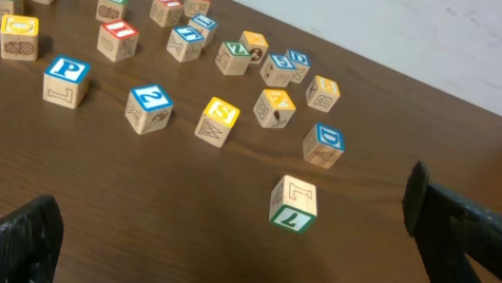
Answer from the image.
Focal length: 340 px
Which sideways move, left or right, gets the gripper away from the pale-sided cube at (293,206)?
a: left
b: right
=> a
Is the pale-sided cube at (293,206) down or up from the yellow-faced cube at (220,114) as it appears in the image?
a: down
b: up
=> a
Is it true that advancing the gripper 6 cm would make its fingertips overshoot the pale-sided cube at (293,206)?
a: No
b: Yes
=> a
